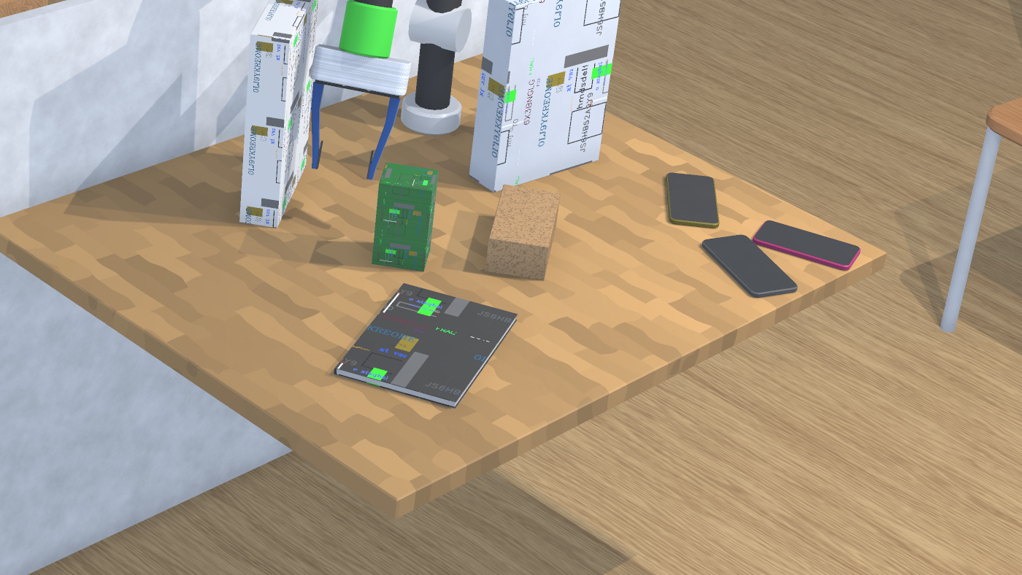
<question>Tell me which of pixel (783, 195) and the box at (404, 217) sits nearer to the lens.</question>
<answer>the box at (404, 217)</answer>
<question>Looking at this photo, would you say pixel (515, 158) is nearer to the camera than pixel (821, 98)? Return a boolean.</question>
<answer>true</answer>
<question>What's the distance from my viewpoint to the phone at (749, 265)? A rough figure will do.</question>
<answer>approx. 3.3 m</answer>
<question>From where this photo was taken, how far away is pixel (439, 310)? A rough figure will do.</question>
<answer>approx. 3.1 m</answer>
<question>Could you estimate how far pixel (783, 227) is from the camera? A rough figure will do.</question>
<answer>approx. 3.4 m</answer>
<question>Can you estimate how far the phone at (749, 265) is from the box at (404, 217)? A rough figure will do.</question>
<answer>approx. 0.5 m</answer>
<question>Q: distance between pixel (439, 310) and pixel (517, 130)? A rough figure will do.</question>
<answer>approx. 0.4 m</answer>
